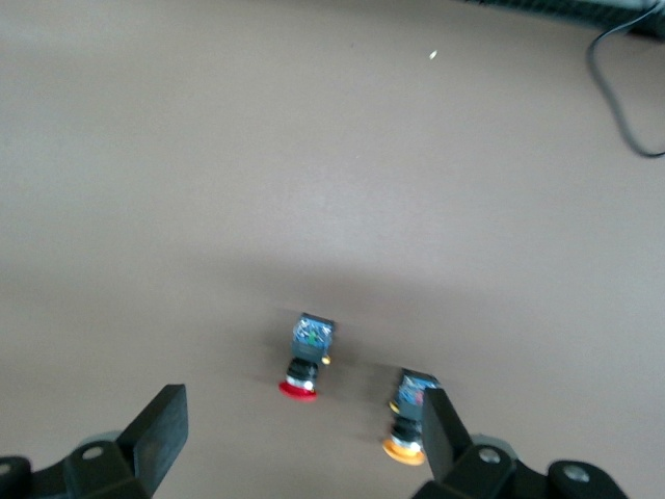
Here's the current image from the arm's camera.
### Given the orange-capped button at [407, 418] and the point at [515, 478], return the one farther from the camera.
the orange-capped button at [407, 418]

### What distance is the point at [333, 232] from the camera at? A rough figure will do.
41cm

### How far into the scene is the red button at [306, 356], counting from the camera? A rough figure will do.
38cm

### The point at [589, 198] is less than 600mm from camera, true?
yes

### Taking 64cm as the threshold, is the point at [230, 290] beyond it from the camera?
no

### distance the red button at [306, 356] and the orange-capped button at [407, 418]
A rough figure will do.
11cm

